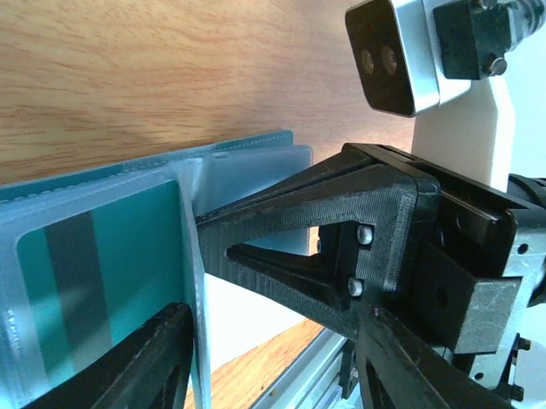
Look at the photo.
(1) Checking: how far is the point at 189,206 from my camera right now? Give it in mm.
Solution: 118
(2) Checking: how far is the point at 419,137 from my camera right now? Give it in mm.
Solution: 151
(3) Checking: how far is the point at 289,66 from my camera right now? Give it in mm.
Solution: 172
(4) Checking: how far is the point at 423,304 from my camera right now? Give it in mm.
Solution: 119
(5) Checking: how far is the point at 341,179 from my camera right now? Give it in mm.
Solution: 125
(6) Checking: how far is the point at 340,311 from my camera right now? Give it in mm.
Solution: 128
